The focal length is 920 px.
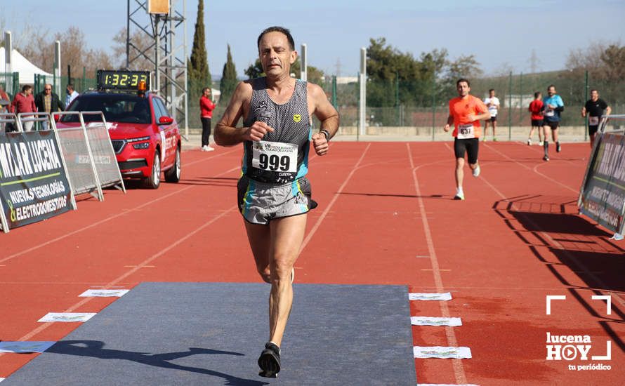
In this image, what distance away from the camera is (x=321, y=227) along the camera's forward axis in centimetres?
1277

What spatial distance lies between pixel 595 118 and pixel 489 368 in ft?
70.0

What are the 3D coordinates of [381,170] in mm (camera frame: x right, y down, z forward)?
(1780, -587, 23797)

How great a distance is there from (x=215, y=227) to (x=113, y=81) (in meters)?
14.7

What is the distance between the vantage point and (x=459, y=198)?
53.7ft

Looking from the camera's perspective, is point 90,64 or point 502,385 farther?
point 90,64

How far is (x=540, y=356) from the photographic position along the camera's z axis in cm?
623

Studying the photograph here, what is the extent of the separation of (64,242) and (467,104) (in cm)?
746

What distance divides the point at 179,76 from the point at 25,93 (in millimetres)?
10625

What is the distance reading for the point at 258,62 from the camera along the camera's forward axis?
72688mm

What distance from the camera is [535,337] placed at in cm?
670

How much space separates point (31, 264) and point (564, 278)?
5.49 meters

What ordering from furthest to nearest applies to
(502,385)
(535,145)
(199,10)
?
(199,10) > (535,145) > (502,385)

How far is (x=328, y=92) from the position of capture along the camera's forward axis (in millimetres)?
47125

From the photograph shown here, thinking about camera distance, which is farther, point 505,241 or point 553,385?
point 505,241

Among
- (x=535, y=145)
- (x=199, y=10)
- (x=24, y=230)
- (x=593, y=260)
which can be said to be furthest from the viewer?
(x=199, y=10)

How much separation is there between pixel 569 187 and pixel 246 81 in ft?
45.9

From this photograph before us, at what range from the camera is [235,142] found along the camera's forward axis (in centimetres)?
573

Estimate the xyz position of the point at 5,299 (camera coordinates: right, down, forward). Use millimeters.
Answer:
(-2678, 929, 8078)

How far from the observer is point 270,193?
5.77 metres

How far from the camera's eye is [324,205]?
15.4m

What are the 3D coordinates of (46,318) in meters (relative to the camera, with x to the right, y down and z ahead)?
(-2.11, 1.00, 7.33)

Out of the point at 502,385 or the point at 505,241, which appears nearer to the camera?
the point at 502,385
